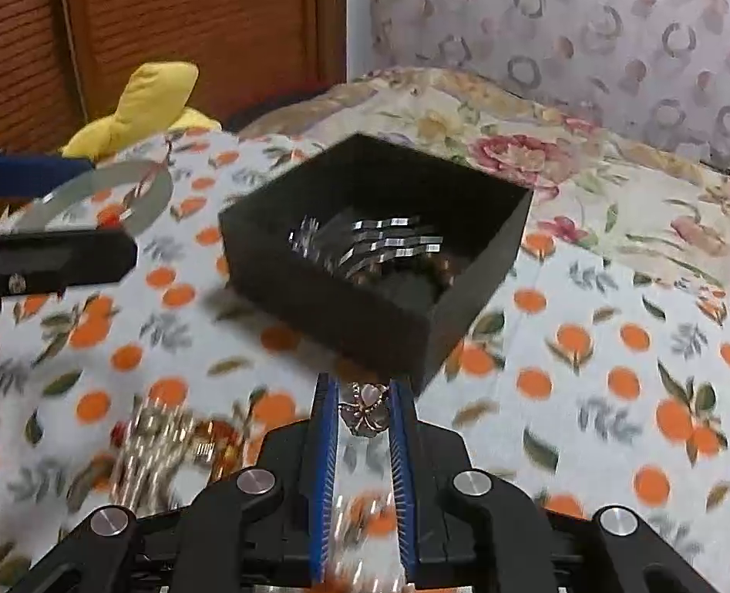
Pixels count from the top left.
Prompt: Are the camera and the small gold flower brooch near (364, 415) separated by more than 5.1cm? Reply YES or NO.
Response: YES

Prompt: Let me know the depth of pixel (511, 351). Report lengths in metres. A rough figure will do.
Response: about 0.25m

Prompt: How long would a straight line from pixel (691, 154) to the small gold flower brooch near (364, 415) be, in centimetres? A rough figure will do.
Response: about 209cm

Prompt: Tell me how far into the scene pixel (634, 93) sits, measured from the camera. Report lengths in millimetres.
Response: about 1587mm

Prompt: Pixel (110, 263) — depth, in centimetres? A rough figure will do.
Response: about 13cm

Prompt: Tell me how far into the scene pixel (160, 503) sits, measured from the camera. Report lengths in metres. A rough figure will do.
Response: about 0.18m

